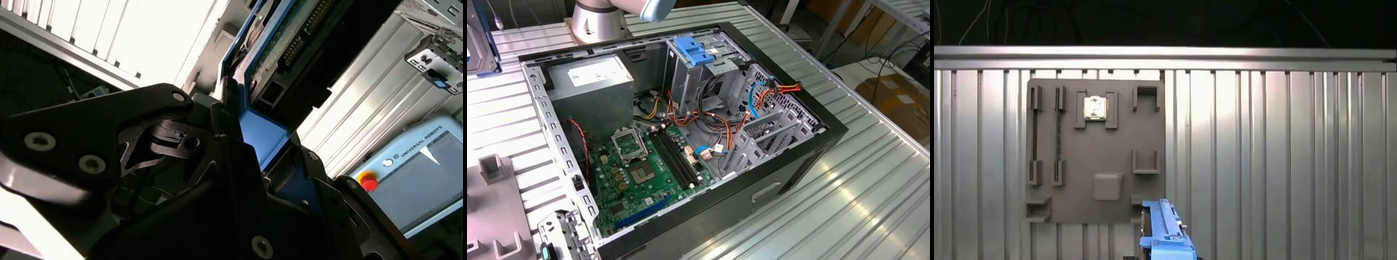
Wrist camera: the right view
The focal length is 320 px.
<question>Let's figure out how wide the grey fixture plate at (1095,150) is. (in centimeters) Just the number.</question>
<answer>20.3</answer>
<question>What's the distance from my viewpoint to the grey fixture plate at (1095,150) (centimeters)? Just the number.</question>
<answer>47.3</answer>
